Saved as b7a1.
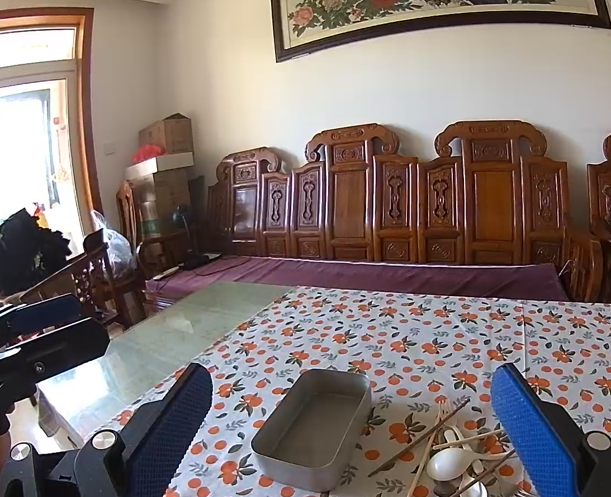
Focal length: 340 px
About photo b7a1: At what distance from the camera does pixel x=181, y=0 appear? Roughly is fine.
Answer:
2.1 m
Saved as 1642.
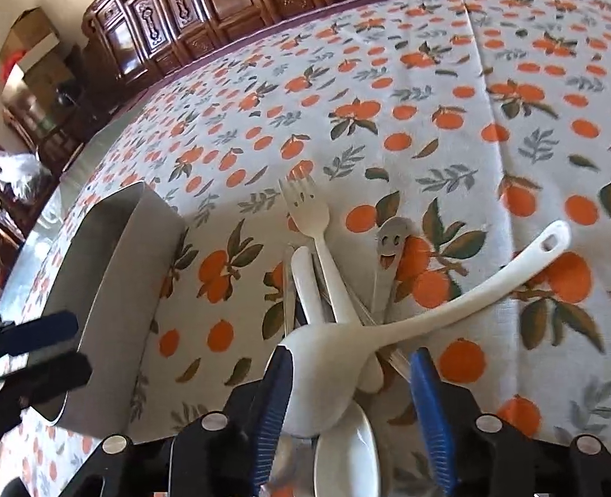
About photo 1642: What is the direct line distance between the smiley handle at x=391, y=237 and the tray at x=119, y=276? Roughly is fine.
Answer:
0.2 m
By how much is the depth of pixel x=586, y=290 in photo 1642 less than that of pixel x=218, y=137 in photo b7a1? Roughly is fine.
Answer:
2.1 m
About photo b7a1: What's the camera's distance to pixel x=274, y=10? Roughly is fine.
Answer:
1.8 m
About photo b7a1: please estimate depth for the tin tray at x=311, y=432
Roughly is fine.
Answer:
0.5 m
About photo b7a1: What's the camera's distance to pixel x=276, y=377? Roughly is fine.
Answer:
0.7 m
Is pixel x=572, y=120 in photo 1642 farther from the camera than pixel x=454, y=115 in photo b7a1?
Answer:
nope
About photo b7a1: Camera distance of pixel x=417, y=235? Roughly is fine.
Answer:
1.6 m
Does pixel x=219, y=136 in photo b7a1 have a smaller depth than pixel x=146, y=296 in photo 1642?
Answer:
nope
